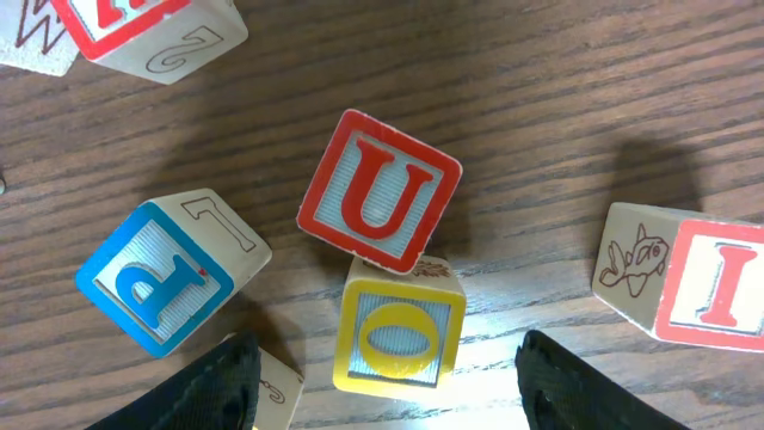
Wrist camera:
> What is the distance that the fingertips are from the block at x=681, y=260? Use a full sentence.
Right now, the block at x=681, y=260 is 74 mm from the gripper tips.
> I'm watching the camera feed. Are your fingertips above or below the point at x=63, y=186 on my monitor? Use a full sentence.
In the frame, the fingertips are below the point at x=63, y=186.
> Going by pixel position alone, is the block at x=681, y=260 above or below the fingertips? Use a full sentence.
The block at x=681, y=260 appears above the fingertips in the photo.
